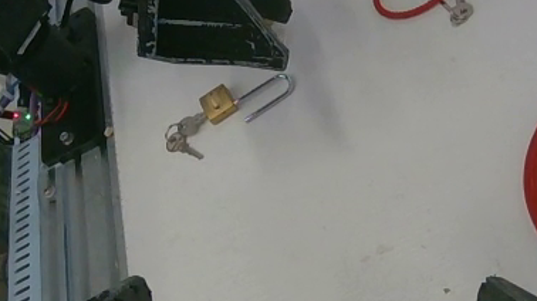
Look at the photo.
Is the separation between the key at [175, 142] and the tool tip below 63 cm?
Yes
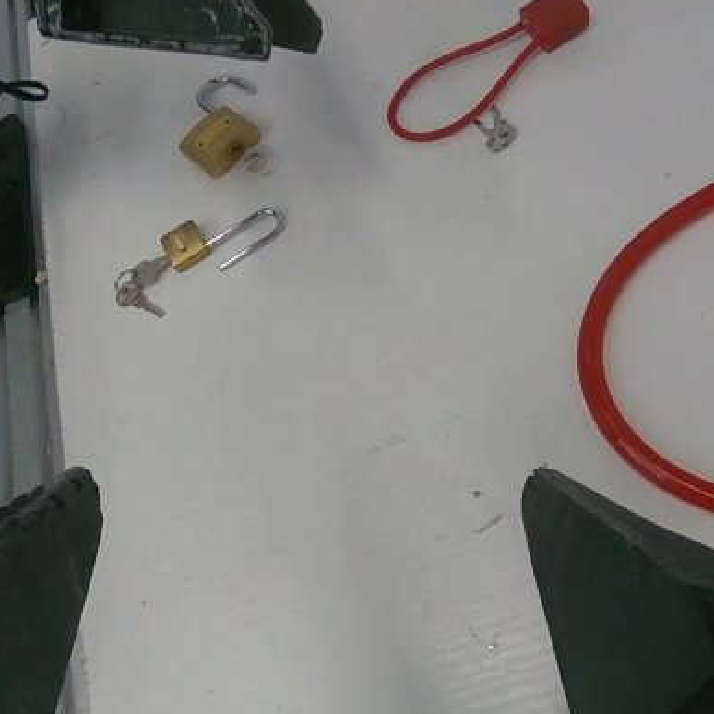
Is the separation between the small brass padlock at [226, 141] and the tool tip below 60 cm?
Yes
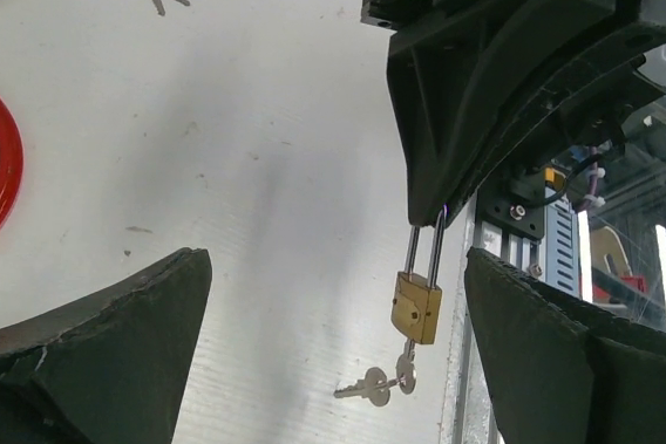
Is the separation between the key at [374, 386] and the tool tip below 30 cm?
Yes
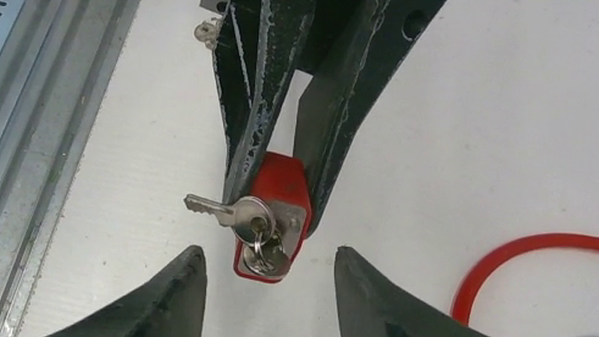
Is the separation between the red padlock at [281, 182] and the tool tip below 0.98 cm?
No
